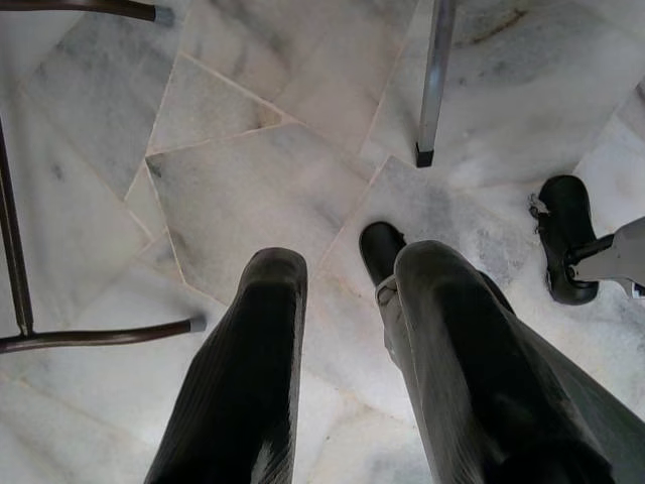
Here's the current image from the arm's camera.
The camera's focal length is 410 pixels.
**Roughly how far is the surface at column 542, row 305 from the surface at column 319, row 244 in the actual scene?**
Around 35.5 centimetres.

**If I'm looking through this camera, how far away is the surface at column 379, row 126?**
It's 60.7 centimetres away.

**Between the surface at column 52, row 436 and the surface at column 487, row 86, which is at greater depth?**
The farther one is the surface at column 52, row 436.

**Please tell me the depth of the surface at column 202, row 146 as seen from the camera.**
It's roughly 62.7 centimetres from the lens.

